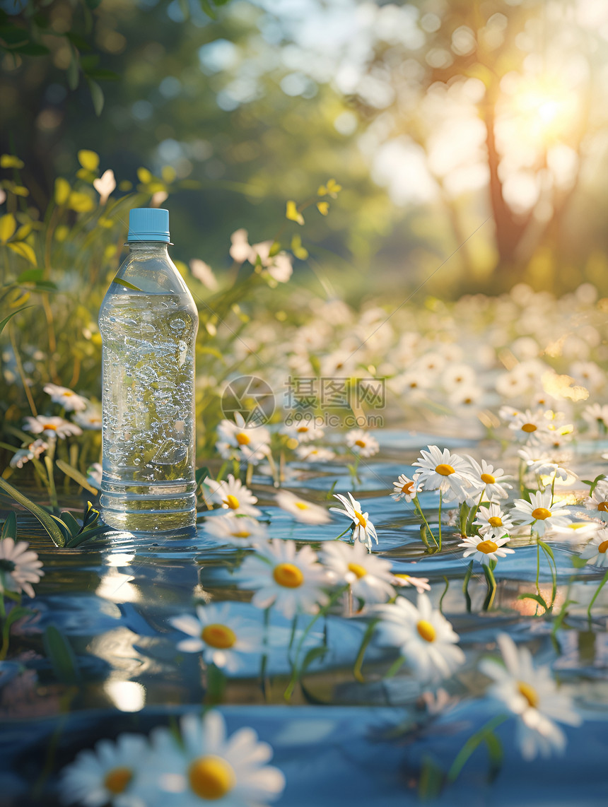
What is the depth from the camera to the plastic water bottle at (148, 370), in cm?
86.0
